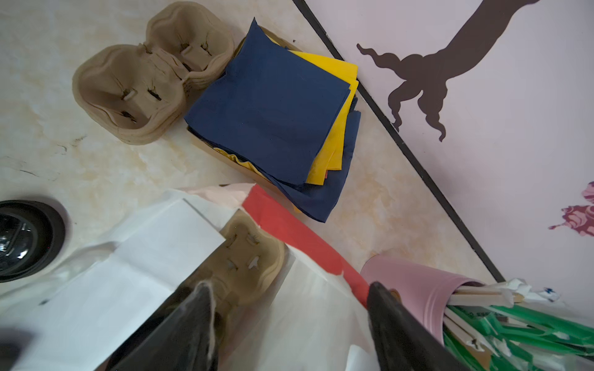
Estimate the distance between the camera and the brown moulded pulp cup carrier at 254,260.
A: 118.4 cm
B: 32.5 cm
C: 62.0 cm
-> B: 32.5 cm
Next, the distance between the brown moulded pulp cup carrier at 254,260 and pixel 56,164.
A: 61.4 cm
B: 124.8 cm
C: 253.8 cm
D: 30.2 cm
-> D: 30.2 cm
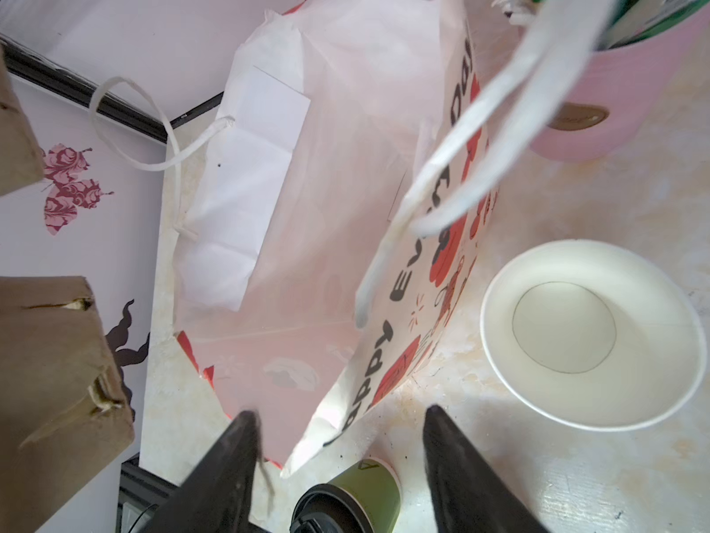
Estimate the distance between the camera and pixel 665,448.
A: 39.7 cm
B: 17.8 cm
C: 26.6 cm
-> C: 26.6 cm
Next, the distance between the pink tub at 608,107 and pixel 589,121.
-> 1.6 cm.
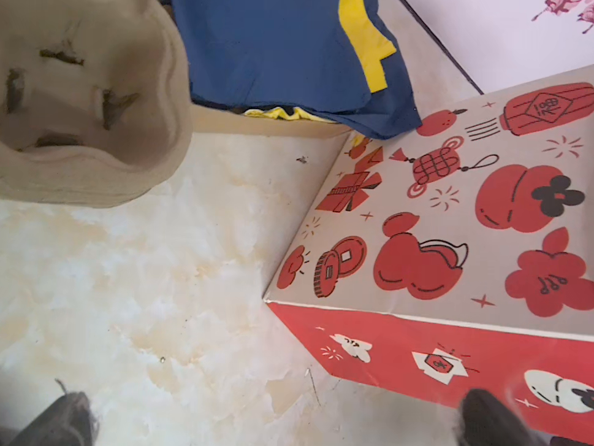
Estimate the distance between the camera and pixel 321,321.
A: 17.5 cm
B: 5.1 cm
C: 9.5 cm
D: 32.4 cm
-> D: 32.4 cm
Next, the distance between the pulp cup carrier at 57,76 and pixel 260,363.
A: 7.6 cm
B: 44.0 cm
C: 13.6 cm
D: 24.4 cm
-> D: 24.4 cm
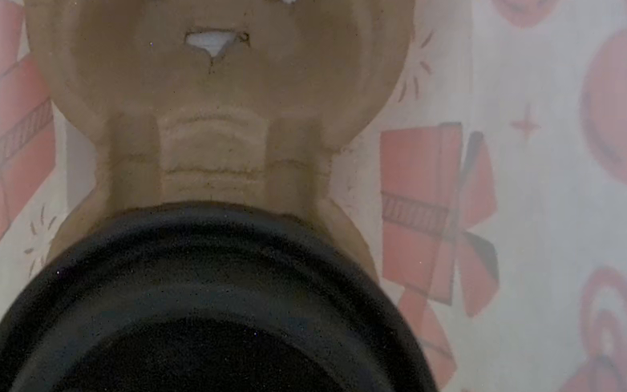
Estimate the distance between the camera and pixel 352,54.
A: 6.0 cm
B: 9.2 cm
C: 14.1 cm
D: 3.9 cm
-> C: 14.1 cm
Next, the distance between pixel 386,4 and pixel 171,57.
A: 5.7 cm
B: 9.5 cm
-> A: 5.7 cm
